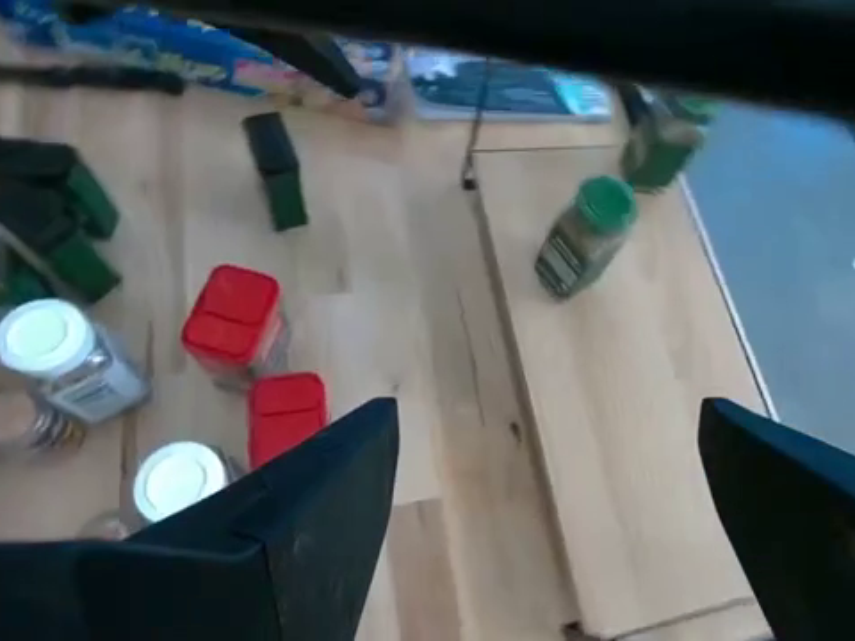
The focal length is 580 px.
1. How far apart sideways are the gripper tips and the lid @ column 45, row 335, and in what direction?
26.7cm to the left
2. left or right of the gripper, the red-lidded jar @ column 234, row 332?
left
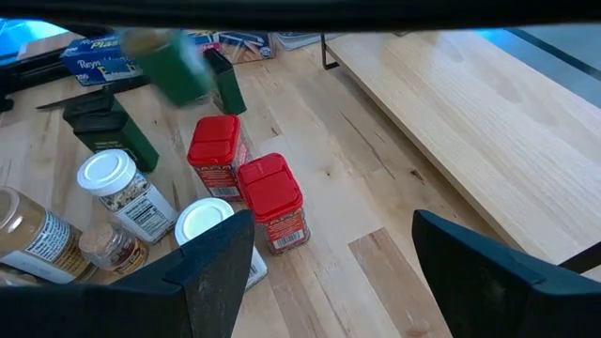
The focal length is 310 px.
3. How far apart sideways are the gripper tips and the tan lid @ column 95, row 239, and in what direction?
20.5cm to the left
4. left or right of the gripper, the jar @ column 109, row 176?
left
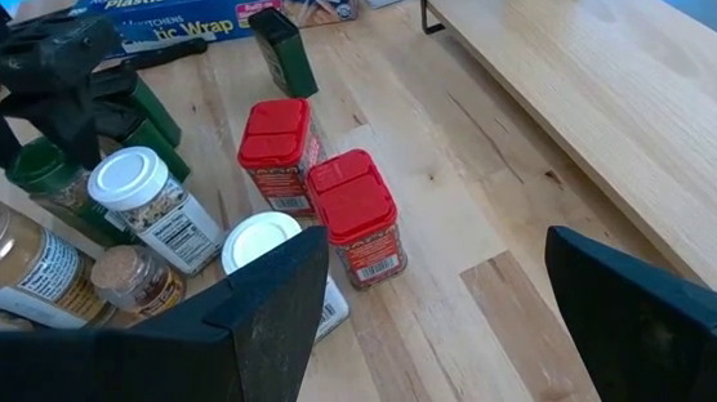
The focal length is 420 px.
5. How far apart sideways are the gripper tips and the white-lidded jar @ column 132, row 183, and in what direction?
17.8cm to the left
